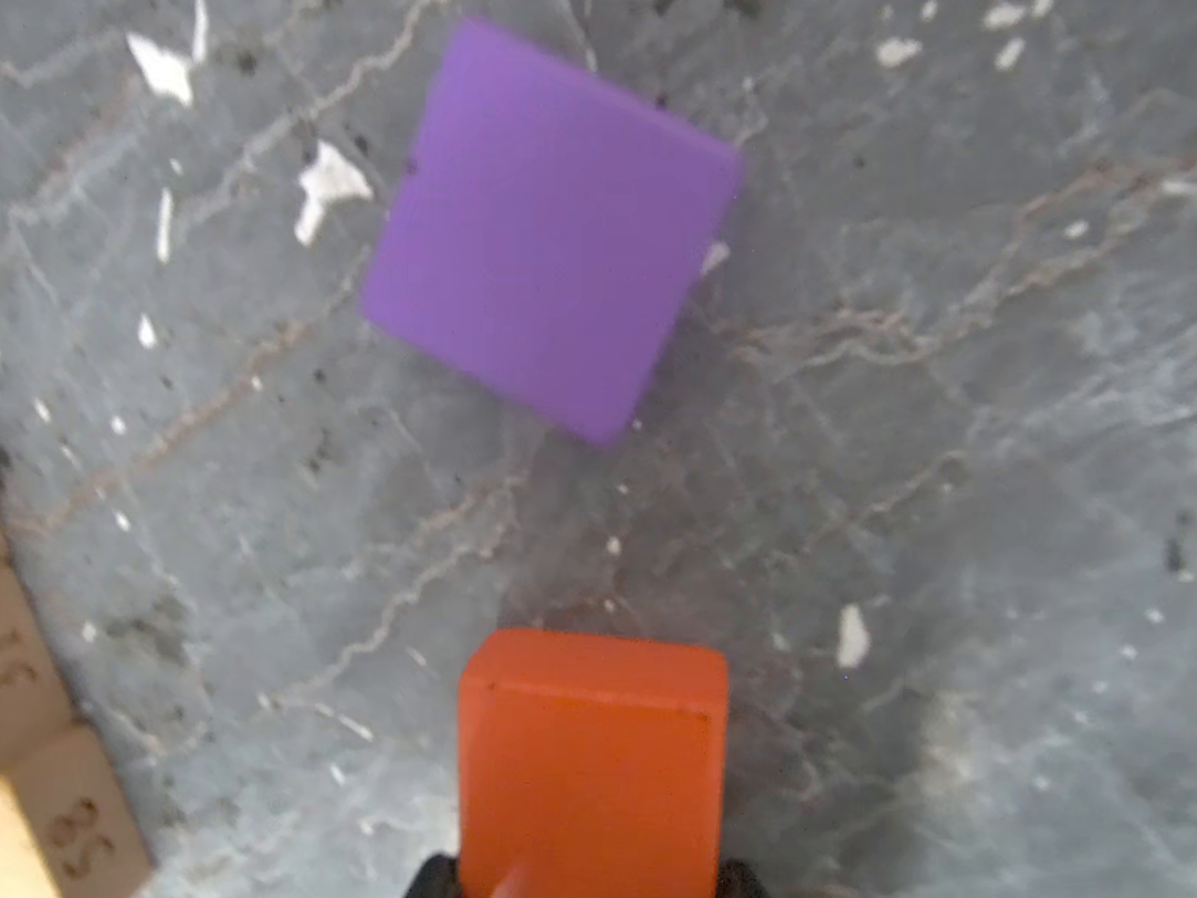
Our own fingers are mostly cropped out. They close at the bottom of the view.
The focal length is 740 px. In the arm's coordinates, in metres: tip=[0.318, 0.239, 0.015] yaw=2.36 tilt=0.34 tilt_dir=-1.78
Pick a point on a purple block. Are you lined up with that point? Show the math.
Purple block: pixel (560, 202)
Where the gripper would land: (584, 894)
Gap right in the image ≈ 0.000 m
Gap up in the image ≈ 0.078 m
Image right, in the arm's axes = (cos(yaw), sin(yaw)) = (cos(2.36), sin(2.36)) = (-0.710, 0.704)
Image up, in the arm's axes = (-sin(yaw), cos(yaw)) = (-0.704, -0.710)
Move = gap right · image right + gap up · image up = 0.000 · (-0.710, 0.704) + 0.078 · (-0.704, -0.710) = (-0.055, -0.055) m
New position = tip + move = (0.318, 0.239) + (-0.055, -0.055) = (0.263, 0.184) m
Distance to move = √((-0.055)² + (-0.055)²) = 0.078 m
Lined up (within 0.02 m)? 0.078 ≥ 0.02, so no
